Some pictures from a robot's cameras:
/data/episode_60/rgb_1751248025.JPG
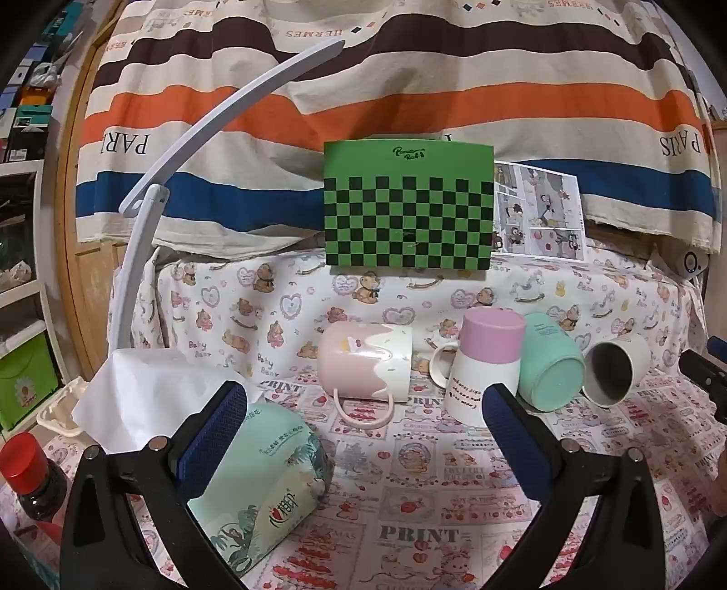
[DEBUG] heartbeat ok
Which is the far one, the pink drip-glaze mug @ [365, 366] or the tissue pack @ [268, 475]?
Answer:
The pink drip-glaze mug
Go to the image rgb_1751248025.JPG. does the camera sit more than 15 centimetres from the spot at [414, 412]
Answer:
Yes
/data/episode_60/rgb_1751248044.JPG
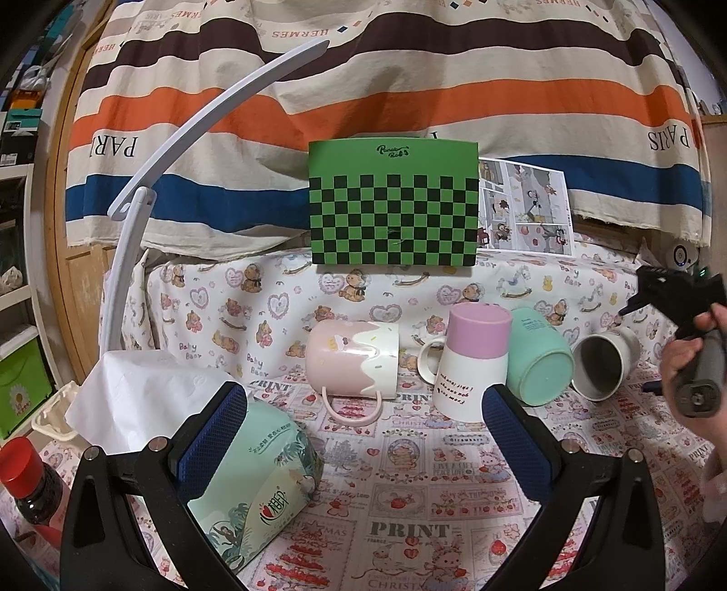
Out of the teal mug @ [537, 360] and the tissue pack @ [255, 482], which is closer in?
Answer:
The tissue pack
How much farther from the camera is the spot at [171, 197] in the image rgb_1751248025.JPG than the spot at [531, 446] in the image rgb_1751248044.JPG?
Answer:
22.4 centimetres
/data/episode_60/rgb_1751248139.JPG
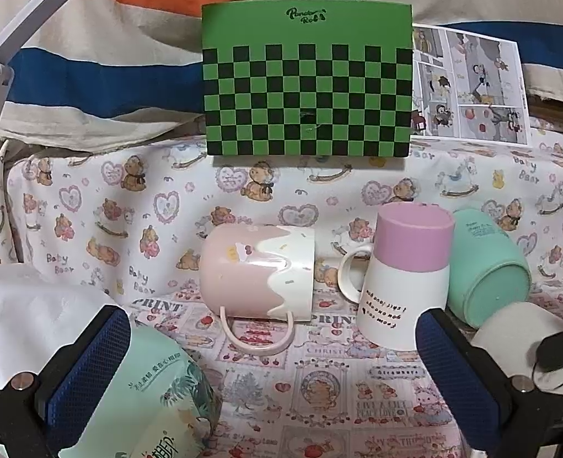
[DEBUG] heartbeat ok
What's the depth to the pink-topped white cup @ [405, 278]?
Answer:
23.9 centimetres
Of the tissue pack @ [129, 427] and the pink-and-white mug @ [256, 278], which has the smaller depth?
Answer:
The tissue pack
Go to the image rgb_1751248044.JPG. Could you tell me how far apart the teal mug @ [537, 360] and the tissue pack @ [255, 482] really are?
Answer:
26.1 centimetres
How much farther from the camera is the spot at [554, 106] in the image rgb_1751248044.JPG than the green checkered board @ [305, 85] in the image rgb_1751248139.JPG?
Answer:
4.5 centimetres
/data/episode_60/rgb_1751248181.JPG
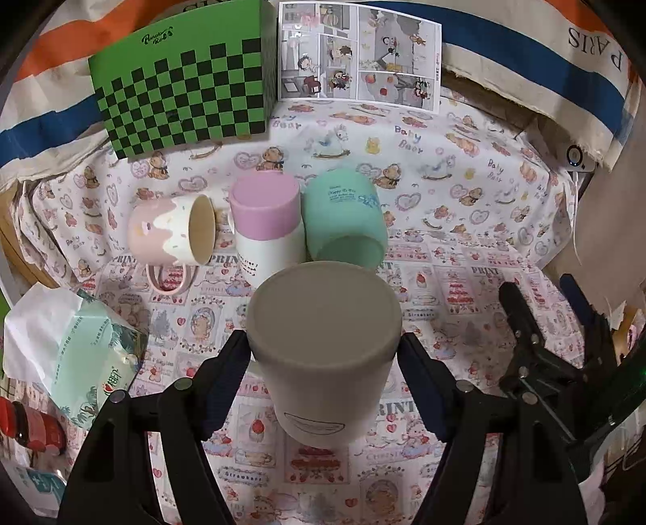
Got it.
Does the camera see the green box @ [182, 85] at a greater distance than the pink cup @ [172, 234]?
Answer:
No
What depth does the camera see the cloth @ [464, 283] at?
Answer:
28.5 centimetres
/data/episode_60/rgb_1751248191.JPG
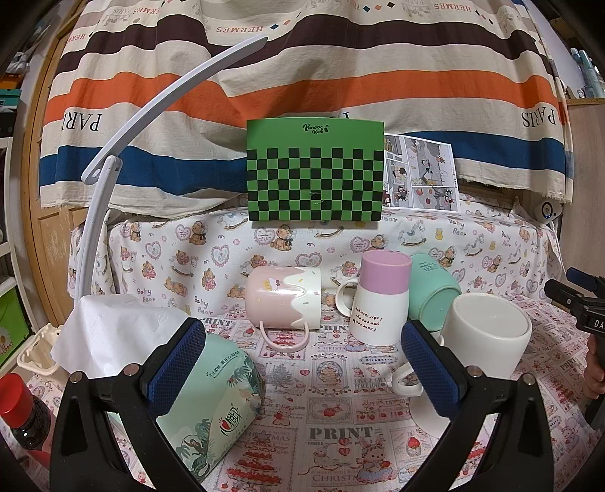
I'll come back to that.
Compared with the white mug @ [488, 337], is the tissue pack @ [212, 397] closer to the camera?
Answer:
No
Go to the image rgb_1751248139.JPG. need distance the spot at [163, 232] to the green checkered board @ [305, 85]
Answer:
19.3 centimetres
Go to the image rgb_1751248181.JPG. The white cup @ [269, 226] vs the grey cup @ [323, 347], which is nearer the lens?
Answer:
The grey cup
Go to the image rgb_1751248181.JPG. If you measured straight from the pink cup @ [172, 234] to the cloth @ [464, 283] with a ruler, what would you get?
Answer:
34.9 centimetres
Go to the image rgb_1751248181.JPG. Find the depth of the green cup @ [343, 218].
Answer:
22.3 centimetres
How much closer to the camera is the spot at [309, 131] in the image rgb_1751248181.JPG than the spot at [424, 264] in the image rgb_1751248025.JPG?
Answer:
6.2 centimetres
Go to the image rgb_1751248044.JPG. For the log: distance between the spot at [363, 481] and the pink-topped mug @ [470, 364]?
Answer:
13.9 centimetres
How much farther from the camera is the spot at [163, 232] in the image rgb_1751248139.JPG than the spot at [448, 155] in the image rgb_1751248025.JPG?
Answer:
8.5 centimetres
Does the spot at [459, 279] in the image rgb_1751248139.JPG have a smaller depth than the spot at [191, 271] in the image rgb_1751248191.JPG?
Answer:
Yes
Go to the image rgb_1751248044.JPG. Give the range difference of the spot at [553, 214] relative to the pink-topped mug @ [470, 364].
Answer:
12.9 centimetres
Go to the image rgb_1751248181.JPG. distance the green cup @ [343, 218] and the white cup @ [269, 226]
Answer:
6.8 centimetres
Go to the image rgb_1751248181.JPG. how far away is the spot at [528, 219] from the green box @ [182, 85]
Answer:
50.7 centimetres
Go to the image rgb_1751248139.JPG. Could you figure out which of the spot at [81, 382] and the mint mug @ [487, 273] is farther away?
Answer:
The mint mug @ [487, 273]
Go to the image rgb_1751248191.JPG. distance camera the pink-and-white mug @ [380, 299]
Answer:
25.3 centimetres
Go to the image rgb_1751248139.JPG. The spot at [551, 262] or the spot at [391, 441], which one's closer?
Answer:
The spot at [391, 441]
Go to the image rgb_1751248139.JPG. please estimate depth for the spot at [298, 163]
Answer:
29.3 centimetres
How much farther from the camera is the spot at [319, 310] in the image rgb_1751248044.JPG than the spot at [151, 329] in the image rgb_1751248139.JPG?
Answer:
13.0 centimetres
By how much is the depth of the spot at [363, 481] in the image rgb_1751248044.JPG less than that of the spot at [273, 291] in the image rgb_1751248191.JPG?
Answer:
8.2 centimetres
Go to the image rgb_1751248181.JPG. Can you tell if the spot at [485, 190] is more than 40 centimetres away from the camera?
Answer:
No
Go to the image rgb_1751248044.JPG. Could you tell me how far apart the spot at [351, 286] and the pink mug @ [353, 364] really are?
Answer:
9.0 centimetres
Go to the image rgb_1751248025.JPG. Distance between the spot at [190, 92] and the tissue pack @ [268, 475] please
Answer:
46.0 centimetres
